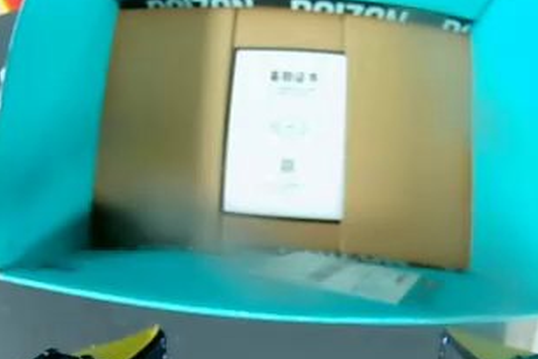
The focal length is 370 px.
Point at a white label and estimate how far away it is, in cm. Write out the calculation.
Position in the image: (283, 163)
Opposite edges: (229, 132), (344, 136)
Apparent span = sqrt((344 - 229)**2 + (136 - 132)**2) = 115 px
Real span ~ 10.9 cm
Depth = focal length * real span / apparent span = 370 * 10.9 / 115 = 35.1 cm
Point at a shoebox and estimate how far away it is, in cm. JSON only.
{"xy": [177, 168], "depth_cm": 34.3}
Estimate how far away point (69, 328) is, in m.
0.345
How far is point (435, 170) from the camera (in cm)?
34.4
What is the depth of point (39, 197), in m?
0.246
